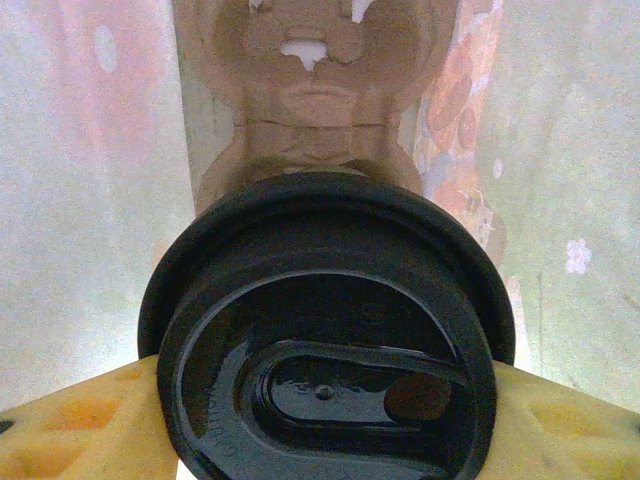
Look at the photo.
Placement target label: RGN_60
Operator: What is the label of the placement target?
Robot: The placement target is labelled RGN_60.
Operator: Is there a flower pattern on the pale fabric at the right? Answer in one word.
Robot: Yes
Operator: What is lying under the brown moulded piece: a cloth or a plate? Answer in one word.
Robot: Cloth
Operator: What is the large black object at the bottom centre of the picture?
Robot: It is a black plastic lid with a drinking hole, like those used on takeaway cups.
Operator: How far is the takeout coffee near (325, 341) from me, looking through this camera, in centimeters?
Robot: Estimated at 7.9 cm.
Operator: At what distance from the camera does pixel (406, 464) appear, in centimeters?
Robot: I'd estimate 8.4 cm.
